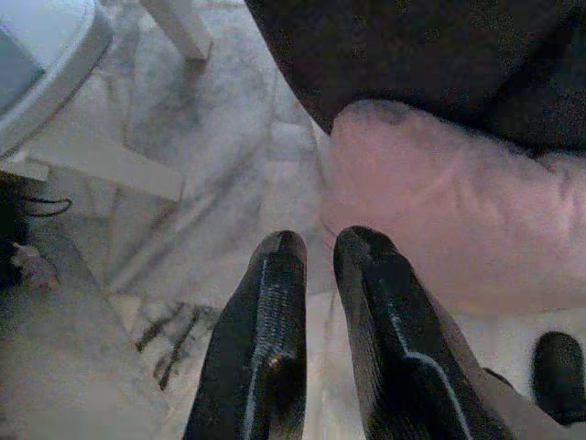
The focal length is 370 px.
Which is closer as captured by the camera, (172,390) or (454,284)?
(454,284)

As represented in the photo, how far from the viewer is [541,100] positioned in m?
0.292

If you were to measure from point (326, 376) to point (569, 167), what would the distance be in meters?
0.479

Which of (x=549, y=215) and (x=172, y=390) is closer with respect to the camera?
(x=549, y=215)

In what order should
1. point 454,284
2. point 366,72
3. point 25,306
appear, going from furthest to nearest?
point 25,306
point 454,284
point 366,72

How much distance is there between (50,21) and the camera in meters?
0.312

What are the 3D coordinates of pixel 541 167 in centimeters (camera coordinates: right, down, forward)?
(22.2, -4.6, 33.6)

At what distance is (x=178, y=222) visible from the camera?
0.722 m

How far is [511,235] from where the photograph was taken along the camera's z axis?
0.351 metres

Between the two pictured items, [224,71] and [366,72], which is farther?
[224,71]

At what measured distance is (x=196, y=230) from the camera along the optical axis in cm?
71.3

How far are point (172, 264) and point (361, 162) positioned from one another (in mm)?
474

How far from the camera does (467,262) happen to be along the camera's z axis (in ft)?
1.303

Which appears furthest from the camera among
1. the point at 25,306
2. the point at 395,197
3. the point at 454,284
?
the point at 25,306

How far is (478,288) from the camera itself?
43.3 cm

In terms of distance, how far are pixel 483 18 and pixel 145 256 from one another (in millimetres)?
678

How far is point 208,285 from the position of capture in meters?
0.695

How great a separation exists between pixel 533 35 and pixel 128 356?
765 mm

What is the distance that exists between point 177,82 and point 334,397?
2.218 ft

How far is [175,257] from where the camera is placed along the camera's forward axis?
28.11 inches

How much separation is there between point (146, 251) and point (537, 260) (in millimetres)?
642

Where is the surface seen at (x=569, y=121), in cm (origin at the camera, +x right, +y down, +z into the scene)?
(22.3, -8.0, 30.4)

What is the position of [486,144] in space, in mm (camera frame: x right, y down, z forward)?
(179, -70, 349)
